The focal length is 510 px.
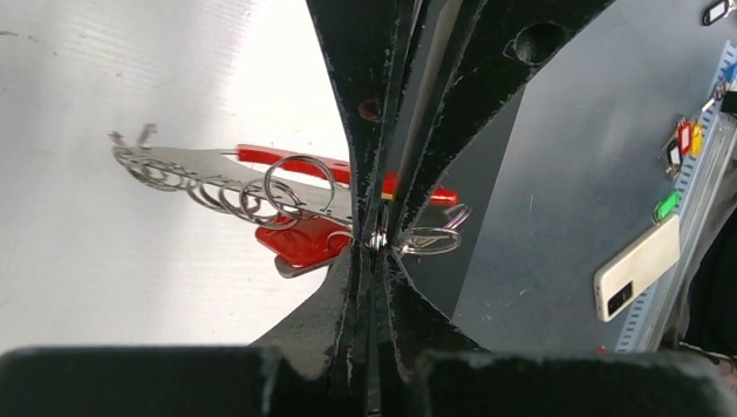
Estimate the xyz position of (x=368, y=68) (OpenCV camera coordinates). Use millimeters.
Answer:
(0, -26, 95)

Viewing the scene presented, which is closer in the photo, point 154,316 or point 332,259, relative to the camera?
point 332,259

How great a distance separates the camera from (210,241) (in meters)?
0.359

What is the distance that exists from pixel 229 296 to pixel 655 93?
1.709 feet

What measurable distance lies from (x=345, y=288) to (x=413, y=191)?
0.097ft

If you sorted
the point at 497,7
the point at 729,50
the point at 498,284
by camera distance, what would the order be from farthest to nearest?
the point at 729,50 → the point at 498,284 → the point at 497,7

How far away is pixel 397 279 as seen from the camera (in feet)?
0.369

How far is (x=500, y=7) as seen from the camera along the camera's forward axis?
77 mm

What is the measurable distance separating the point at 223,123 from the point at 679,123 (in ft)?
1.848

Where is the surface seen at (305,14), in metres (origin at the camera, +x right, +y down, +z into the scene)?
(-0.043, -0.132, 0.345)

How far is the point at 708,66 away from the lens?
0.621 metres

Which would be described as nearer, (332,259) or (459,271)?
(332,259)

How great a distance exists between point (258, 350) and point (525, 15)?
0.219ft

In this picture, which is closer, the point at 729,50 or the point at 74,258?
the point at 74,258

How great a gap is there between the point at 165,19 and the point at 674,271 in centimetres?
73.2

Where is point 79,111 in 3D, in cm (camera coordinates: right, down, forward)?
(-16.8, -5.6, 29.5)

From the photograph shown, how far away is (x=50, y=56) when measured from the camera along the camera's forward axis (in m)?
0.280

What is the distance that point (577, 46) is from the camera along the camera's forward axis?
0.490 m

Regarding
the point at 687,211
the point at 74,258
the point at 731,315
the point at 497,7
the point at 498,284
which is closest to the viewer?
the point at 497,7

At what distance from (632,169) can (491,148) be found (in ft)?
0.787

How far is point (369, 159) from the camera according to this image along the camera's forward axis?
0.115 meters

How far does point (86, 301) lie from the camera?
0.328m

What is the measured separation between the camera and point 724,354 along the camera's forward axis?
0.942 m
